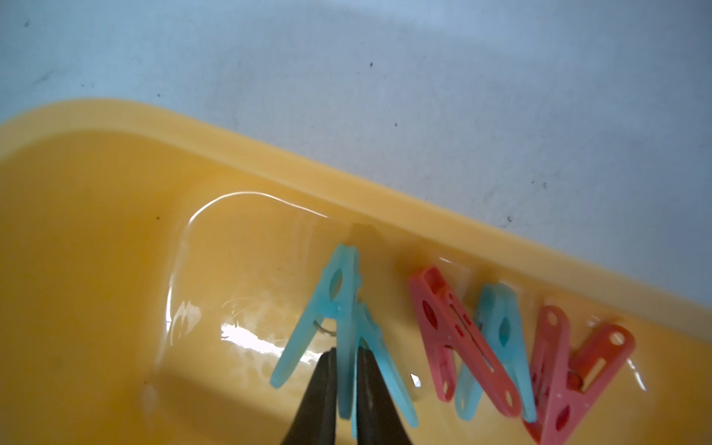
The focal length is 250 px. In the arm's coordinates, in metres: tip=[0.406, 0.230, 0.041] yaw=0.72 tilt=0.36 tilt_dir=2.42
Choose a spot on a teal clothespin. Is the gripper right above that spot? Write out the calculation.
Teal clothespin: at (338, 293)
Spot straight below the gripper: (350, 365)
Error right in the image ≈ -0.006 m
Error up in the image ≈ 0.022 m
Image right, in the arm's axes = (cos(yaw), sin(yaw)) = (cos(0.72), sin(0.72)) = (0.752, 0.659)
Image up, in the arm's axes = (-sin(yaw), cos(yaw)) = (-0.659, 0.752)
Move = error right · image right + error up · image up = -0.006 · (0.752, 0.659) + 0.022 · (-0.659, 0.752) = (-0.019, 0.013) m
Target = tip + move = (0.406, 0.230) + (-0.019, 0.013) = (0.387, 0.243) m
Distance to move = √((-0.019)² + 0.013²) = 0.023 m
Lined up (within 0.02 m)? 0.023 ≥ 0.02, so no
